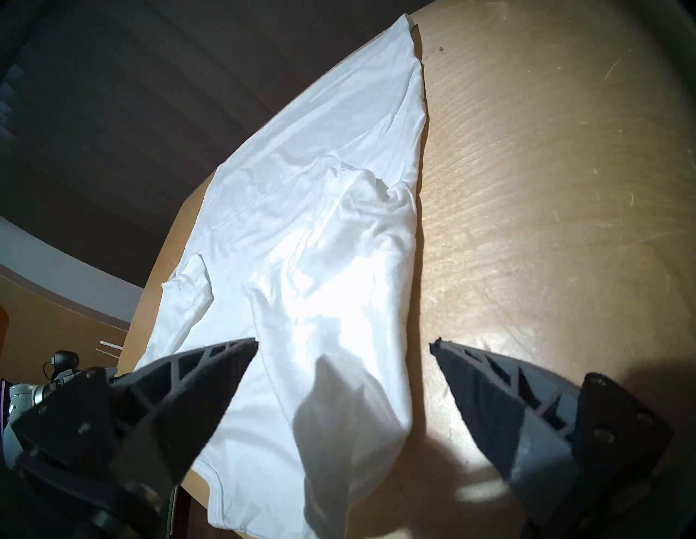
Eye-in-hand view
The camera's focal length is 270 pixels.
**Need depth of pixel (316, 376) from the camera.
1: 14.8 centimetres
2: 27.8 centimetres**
1

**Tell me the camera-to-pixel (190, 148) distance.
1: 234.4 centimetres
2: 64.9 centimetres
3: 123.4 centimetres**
3

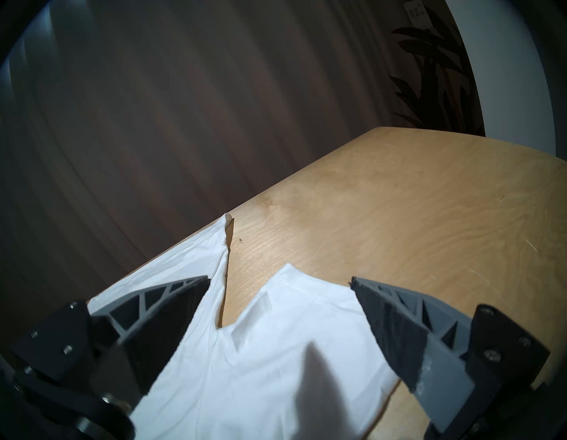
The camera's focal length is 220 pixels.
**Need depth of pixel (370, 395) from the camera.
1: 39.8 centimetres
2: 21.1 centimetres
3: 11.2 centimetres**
3

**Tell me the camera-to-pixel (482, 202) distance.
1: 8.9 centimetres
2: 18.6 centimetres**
2

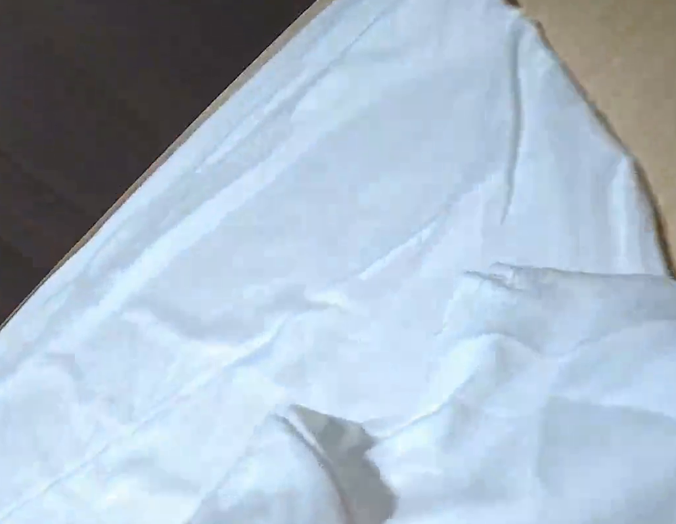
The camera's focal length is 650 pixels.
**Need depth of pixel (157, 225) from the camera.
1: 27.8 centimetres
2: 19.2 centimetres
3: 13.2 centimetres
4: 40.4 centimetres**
4

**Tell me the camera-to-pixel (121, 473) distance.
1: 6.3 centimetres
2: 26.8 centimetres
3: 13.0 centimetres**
2

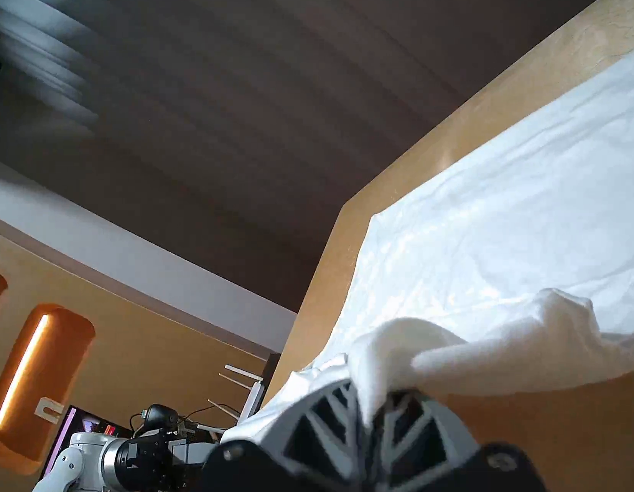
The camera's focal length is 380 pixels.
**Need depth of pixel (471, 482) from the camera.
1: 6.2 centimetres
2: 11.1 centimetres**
1

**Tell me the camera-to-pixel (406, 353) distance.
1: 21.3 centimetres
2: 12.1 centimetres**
2

